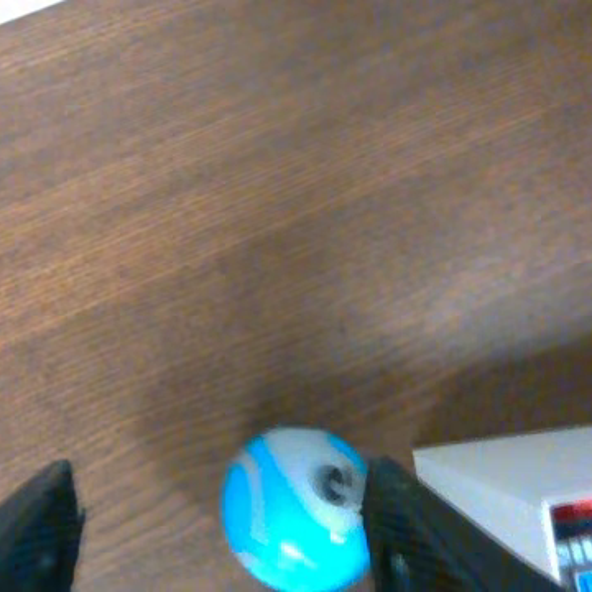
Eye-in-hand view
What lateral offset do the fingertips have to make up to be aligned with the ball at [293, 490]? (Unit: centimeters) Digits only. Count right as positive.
2
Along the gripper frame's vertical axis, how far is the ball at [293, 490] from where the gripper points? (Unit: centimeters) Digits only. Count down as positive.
5
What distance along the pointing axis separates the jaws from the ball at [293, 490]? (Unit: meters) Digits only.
0.05
